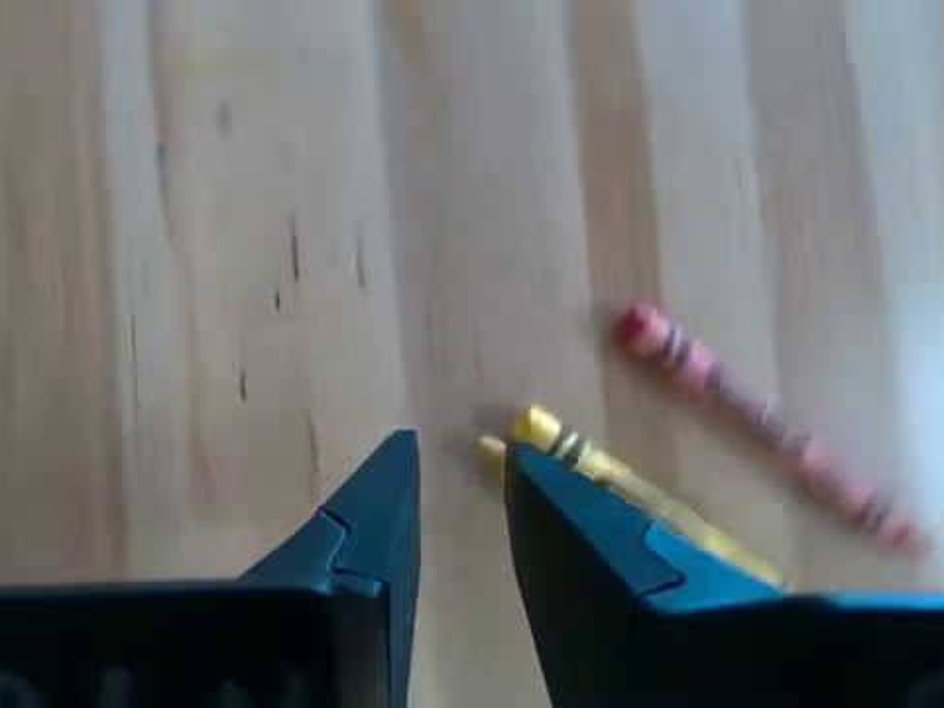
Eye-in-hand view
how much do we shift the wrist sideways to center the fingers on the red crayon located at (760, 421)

I'd say 7.0 cm right.

